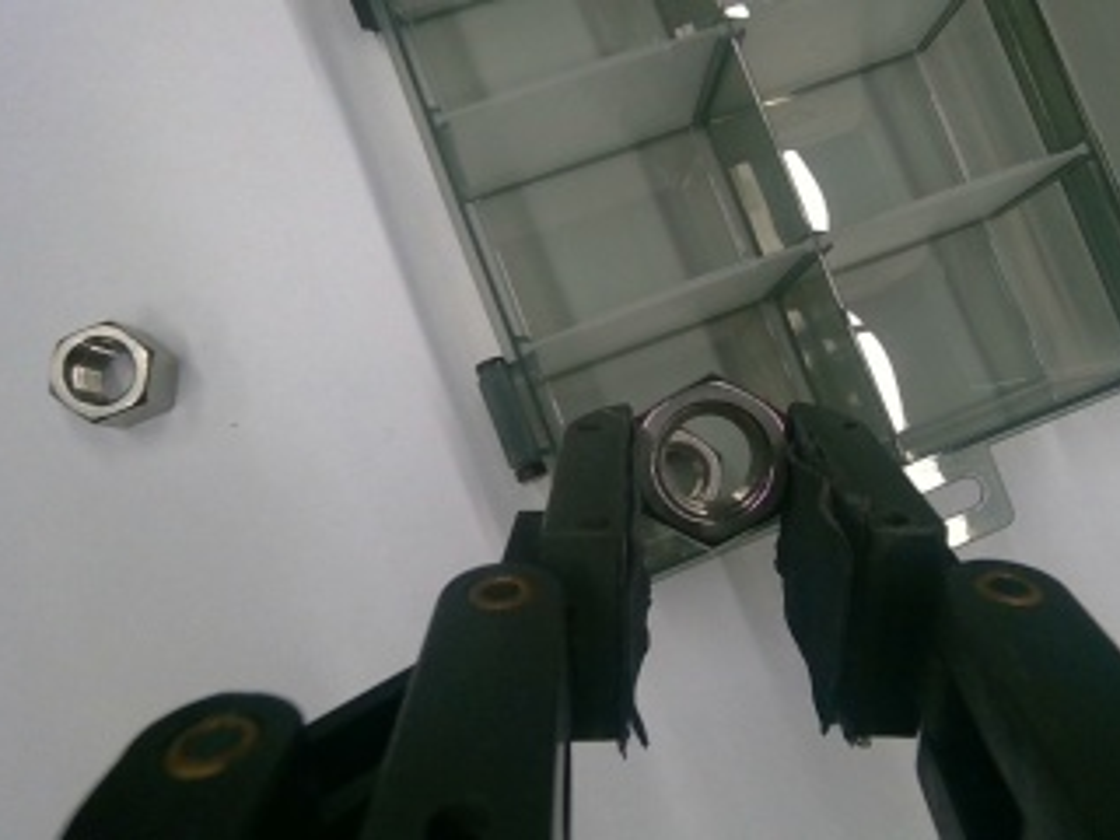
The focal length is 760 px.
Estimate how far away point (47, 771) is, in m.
0.168
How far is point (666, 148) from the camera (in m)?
0.193
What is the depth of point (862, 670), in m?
0.078
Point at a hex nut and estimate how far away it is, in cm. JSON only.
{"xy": [113, 372], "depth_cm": 17.6}
